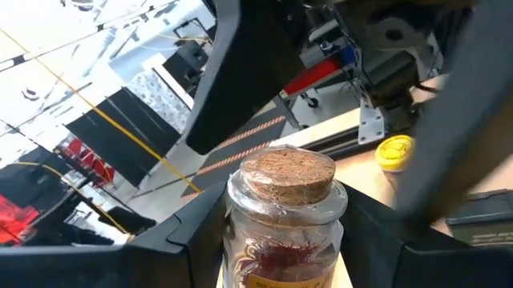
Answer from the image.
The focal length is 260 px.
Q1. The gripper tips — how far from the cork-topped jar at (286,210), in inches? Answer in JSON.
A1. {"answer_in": 1.6}

